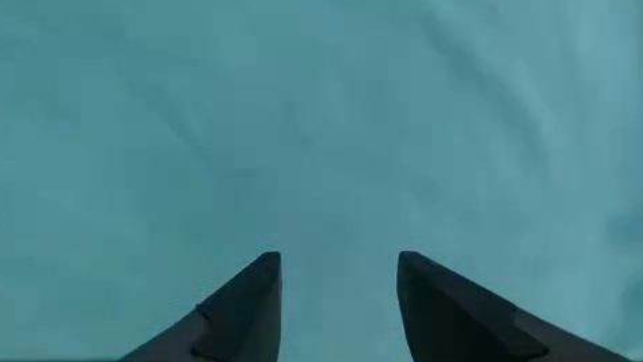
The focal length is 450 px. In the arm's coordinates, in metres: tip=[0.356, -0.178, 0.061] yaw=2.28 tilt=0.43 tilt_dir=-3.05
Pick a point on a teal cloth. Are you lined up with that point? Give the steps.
Teal cloth: at (155, 111)
Going straight down, the gripper lands at: (290, 251)
Error right in the image: about -0.048 m
Error up in the image: about 0.049 m
Image right, in the arm's axes = (cos(yaw), sin(yaw)) = (cos(2.28), sin(2.28)) = (-0.651, 0.759)
Image up, in the arm's axes = (-sin(yaw), cos(yaw)) = (-0.759, -0.651)
Move = error right * image right + error up * image up = -0.048 * (-0.651, 0.759) + 0.049 * (-0.759, -0.651) = (-0.006, -0.068) m
New position = tip + move = (0.356, -0.178) + (-0.006, -0.068) = (0.350, -0.246) m
Distance to move = sqrt((-0.006)^2 + (-0.068)^2) = 0.068 m
Lined up (within 0.02 m)? 0.068 >= 0.02, so no
